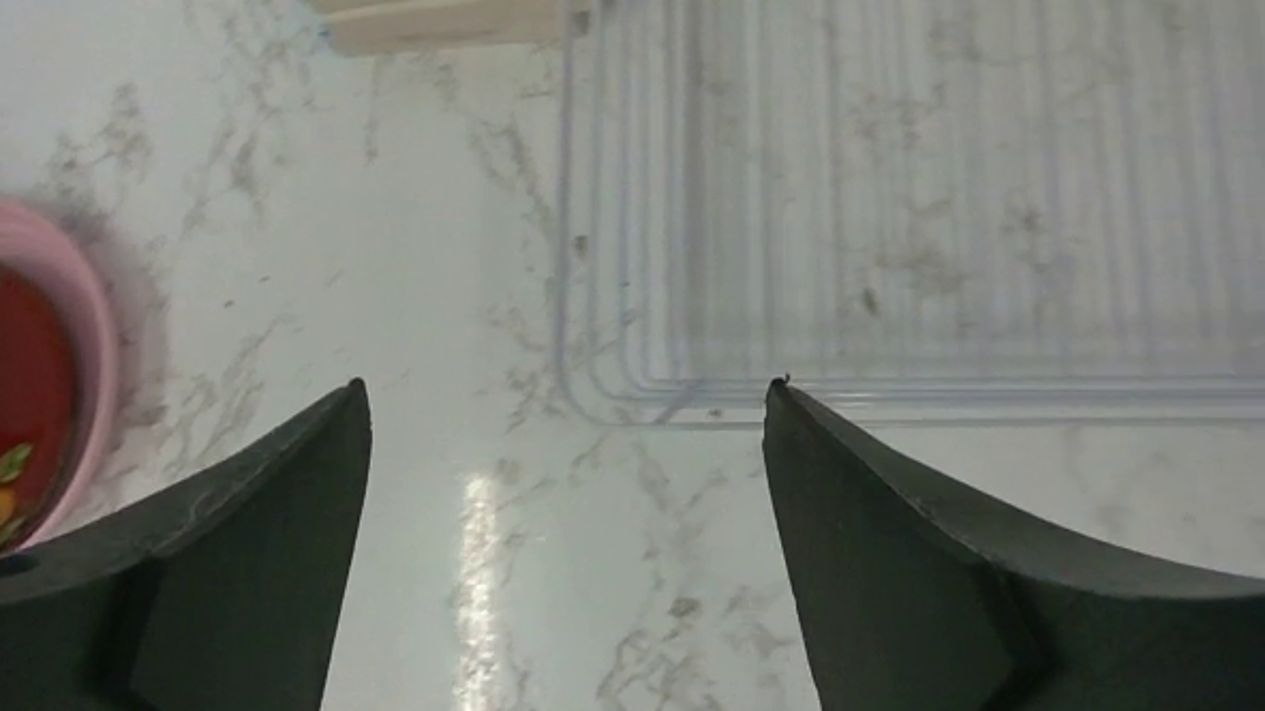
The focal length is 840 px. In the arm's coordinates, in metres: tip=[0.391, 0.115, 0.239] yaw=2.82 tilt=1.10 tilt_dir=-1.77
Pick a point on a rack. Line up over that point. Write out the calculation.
Rack: pixel (925, 170)
Where the gripper would land: (688, 450)
Gap right in the image ≈ 0.107 m
Gap up in the image ≈ 0.118 m
Image right, in the arm's axes = (cos(yaw), sin(yaw)) = (cos(2.82), sin(2.82)) = (-0.949, 0.316)
Image up, in the arm's axes = (-sin(yaw), cos(yaw)) = (-0.316, -0.949)
Move = gap right × image right + gap up × image up = 0.107 × (-0.949, 0.316) + 0.118 × (-0.316, -0.949) = (-0.139, -0.078) m
New position = tip + move = (0.391, 0.115) + (-0.139, -0.078) = (0.252, 0.037) m
Length of the move = √((-0.139)² + (-0.078)²) = 0.159 m
Already lined up (within 0.02 m)? 0.159 ≥ 0.02, so no
